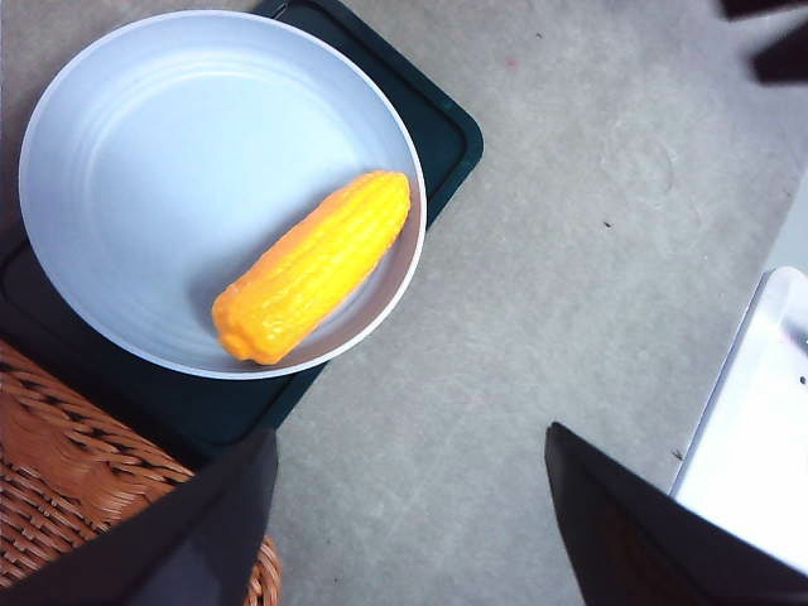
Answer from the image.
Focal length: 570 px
* **camera range to the wicker basket located at (80, 472) (meters):** 0.24
* **3D distance between the plate located at (197, 129) and the corn located at (323, 258) (meters):** 0.12
* **depth reading for the plate located at (197, 129) (meters):** 0.32
* **the corn located at (323, 258) width (real) (meters):** 0.04
* **est. length of the corn located at (323, 258) (meters):** 0.13
